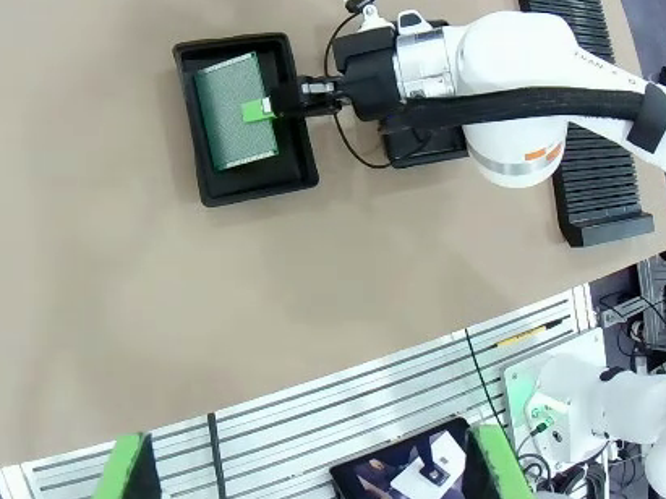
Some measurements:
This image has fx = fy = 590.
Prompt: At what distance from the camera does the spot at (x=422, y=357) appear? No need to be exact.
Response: 91 cm

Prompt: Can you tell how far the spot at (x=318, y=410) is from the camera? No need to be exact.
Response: 84 cm

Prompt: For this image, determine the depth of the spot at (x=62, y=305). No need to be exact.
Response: 59 cm

